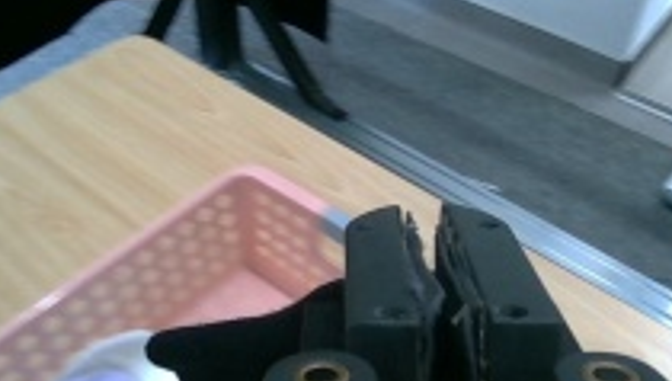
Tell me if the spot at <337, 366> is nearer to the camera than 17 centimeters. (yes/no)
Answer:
yes
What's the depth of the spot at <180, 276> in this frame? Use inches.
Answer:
16.6
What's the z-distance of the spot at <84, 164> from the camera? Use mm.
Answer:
545
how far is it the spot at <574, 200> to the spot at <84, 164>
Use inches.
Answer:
43.5
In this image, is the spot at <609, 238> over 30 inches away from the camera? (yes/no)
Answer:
yes
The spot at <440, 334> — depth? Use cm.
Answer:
8.8
